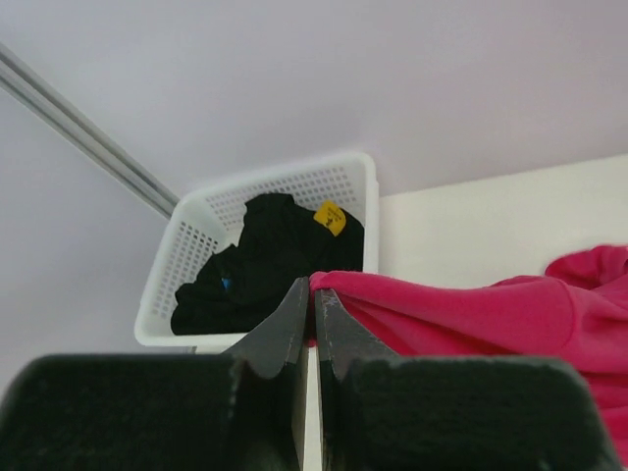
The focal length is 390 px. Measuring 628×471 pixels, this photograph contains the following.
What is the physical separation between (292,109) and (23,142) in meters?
0.340

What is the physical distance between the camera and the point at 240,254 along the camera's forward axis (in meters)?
0.605

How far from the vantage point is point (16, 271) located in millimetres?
454

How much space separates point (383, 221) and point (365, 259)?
0.520 feet

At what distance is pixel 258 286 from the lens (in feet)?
1.759

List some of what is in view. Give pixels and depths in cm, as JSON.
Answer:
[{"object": "shirt", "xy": [471, 313], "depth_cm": 16.8}]

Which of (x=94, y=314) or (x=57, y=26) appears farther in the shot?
(x=94, y=314)

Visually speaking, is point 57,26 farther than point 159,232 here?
No

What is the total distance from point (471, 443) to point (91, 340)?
60.6cm

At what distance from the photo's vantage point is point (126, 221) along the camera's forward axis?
0.598 meters

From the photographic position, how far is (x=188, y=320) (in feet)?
1.778

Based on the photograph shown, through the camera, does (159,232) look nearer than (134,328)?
No

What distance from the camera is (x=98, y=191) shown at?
1.844 feet

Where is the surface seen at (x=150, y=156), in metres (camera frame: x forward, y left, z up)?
(0.588, 0.254, 0.131)

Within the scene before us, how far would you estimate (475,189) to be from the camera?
1.763 ft

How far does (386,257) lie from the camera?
21.35 inches

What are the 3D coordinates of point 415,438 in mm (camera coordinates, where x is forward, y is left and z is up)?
(30, -8, -15)

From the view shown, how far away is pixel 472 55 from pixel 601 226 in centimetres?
24.8
